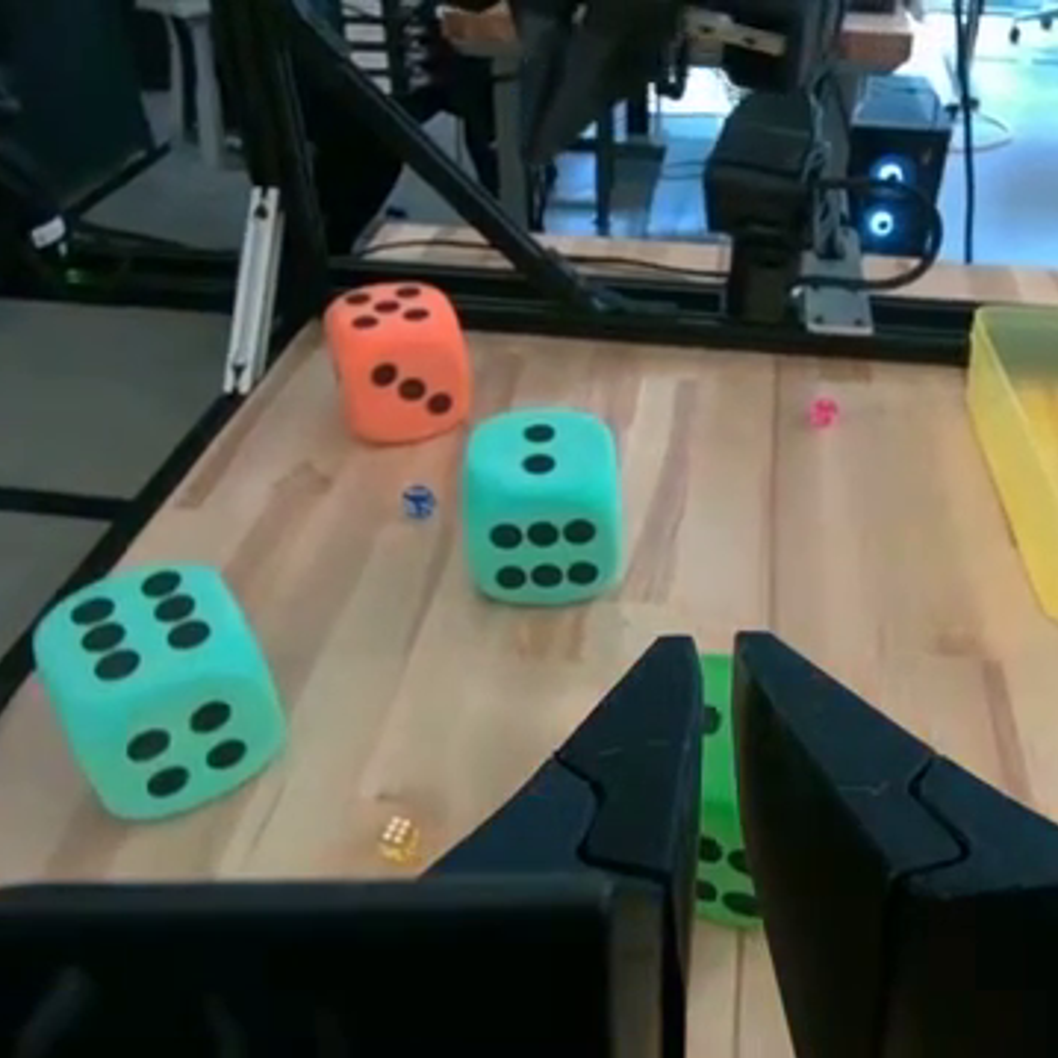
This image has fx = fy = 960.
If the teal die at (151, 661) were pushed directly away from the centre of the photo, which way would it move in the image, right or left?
Left

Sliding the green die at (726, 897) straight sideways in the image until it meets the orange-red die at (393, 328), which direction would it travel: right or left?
Left

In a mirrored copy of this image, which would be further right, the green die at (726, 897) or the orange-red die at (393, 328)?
The orange-red die

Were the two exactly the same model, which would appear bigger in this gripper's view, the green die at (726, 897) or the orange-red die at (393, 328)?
The green die

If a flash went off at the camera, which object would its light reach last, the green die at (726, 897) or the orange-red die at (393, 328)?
The orange-red die

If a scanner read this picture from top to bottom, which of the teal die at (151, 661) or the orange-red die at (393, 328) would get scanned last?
The teal die

